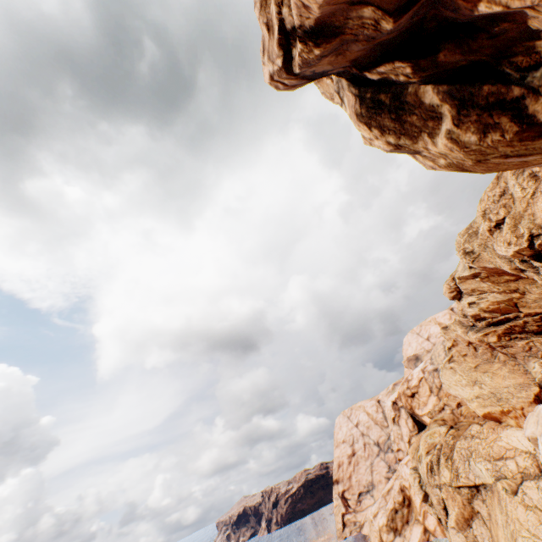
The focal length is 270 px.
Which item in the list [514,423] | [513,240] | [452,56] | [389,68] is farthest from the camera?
[514,423]

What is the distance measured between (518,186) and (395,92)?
18822 mm

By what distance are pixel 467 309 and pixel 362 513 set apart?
7401 cm

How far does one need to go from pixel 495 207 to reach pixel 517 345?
2278 cm

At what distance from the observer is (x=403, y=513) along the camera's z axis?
5662 cm

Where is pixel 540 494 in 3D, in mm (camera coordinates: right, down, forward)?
(32845, 27173, 33000)

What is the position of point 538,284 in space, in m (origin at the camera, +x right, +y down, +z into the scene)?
(27.96, 1.37, 28.36)

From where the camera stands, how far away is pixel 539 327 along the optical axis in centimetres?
3200

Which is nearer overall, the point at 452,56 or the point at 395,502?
the point at 452,56

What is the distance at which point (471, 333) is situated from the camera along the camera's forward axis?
40.0 metres

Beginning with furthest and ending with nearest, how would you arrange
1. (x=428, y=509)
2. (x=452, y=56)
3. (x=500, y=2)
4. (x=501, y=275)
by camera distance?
(x=428, y=509), (x=501, y=275), (x=452, y=56), (x=500, y=2)

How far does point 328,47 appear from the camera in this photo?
5.61m

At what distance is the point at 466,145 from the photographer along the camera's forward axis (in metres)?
6.17

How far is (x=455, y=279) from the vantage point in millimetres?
38656

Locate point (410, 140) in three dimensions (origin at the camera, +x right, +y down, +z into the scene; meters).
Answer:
(3.76, -3.53, 7.31)

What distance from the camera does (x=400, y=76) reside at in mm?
6078

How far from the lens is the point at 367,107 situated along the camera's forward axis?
788 cm

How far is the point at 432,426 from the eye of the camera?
53.3m

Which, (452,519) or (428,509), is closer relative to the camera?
(452,519)

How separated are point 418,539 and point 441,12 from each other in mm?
76680

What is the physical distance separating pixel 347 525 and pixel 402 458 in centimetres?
2613

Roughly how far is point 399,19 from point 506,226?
880 inches
